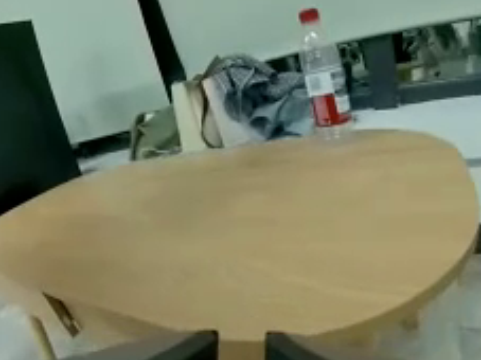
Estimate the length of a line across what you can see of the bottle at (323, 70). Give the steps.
Actual size ≈ 20.1 cm
Opposite edges: (311, 8), (336, 133)
Size in the image = sqrt((336 - 311)^2 + (133 - 8)^2) = 127 px
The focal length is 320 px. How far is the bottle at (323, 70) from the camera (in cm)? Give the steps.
Depth = focal length * actual size / size in the image = 320 * 20.1 / 127 = 50.6 cm
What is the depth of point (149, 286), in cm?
27.3
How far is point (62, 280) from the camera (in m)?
0.323
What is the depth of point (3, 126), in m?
0.931
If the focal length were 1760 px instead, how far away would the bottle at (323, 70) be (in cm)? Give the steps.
Depth = focal length * actual size / size in the image = 1760 * 20.1 / 127 = 278.6 cm
